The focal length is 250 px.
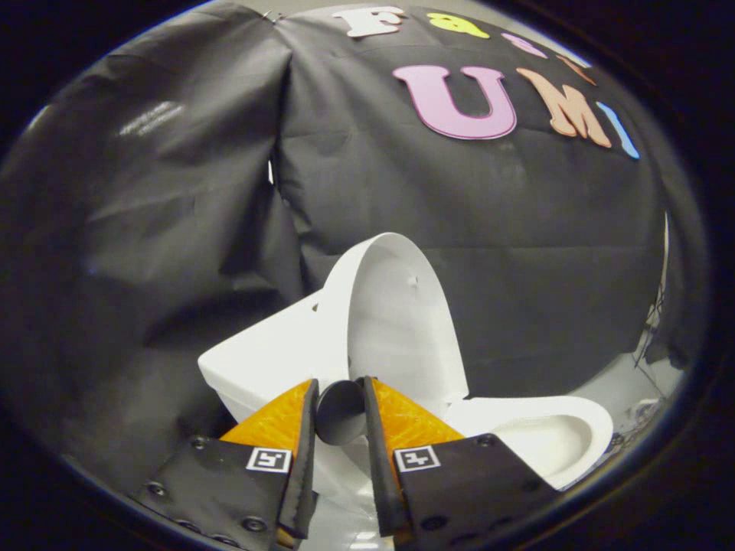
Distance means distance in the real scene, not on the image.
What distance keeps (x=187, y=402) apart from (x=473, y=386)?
714mm

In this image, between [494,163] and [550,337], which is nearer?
[494,163]

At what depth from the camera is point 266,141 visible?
1.515 ft

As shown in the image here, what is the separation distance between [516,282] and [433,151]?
0.414 meters

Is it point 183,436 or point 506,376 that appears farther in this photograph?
point 506,376

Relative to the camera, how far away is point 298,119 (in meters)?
0.520

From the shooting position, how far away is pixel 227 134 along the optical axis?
0.362 m

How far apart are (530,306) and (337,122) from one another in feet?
2.393

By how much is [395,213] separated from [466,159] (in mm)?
237

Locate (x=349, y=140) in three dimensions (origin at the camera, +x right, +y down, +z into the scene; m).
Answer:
(-0.037, -0.382, 0.533)

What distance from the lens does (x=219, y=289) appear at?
0.331 m

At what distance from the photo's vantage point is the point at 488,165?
19.61 inches

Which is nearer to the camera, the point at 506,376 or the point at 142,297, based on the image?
the point at 142,297

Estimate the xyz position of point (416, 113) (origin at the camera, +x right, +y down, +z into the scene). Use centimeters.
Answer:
(13.0, -46.3, 49.2)

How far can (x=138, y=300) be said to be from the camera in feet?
0.724

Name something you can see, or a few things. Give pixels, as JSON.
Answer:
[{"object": "tank", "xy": [269, 359]}]

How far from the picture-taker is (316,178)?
560 millimetres

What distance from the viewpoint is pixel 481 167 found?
0.503m
